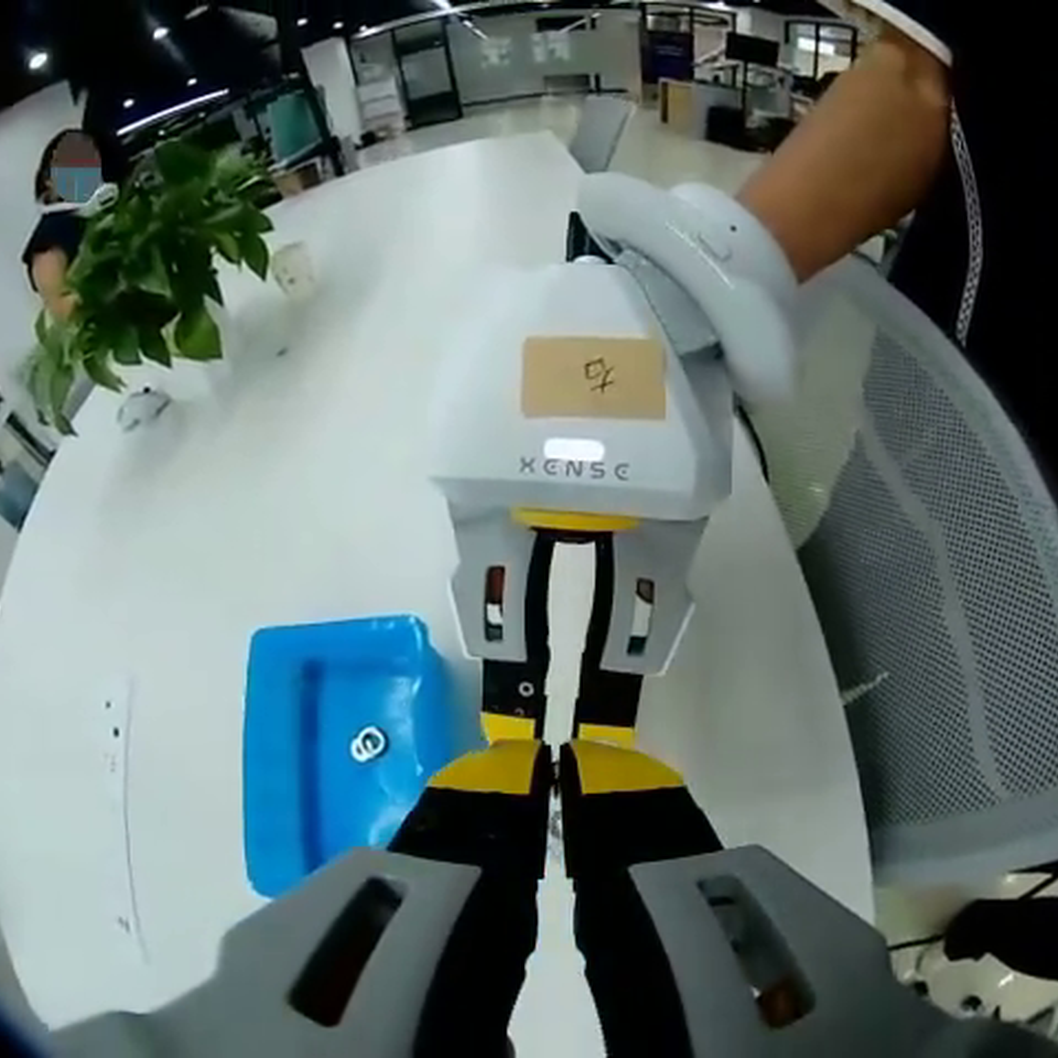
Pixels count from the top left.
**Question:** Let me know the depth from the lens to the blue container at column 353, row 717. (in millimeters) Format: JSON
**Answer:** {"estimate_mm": 262}

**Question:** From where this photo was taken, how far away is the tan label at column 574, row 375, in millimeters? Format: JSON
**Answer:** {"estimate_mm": 80}

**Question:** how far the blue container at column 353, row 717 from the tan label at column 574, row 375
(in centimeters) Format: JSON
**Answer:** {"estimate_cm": 26.8}

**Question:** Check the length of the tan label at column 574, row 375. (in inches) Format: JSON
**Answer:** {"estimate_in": 1.0}

